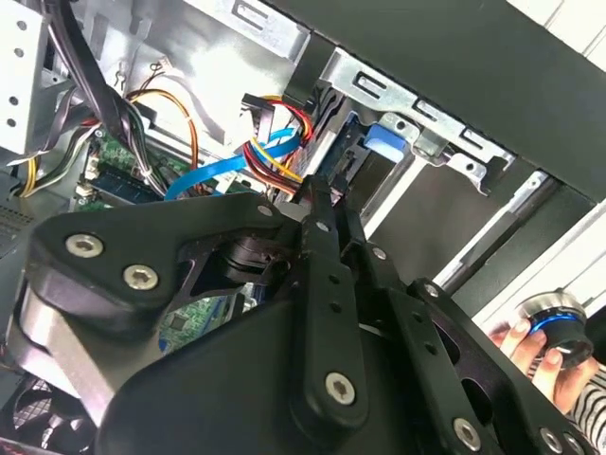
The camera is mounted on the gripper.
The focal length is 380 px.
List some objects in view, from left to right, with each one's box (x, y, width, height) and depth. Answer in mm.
black computer fan: [2, 377, 95, 78]; 325 mm
black cable bundle: [36, 128, 52, 59]; 316 mm
black cable bundle: [40, 87, 37, 65]; 230 mm
black cable bundle: [41, 0, 126, 195]; 224 mm
green circuit board: [74, 199, 37, 12]; 344 mm
black RAM slot: [88, 163, 74, 43]; 308 mm
green circuit board: [98, 135, 91, 40]; 315 mm
green circuit board: [160, 298, 61, 56]; 420 mm
blue flat cable: [165, 128, 135, 72]; 207 mm
blue plastic latch: [365, 124, 41, 39]; 150 mm

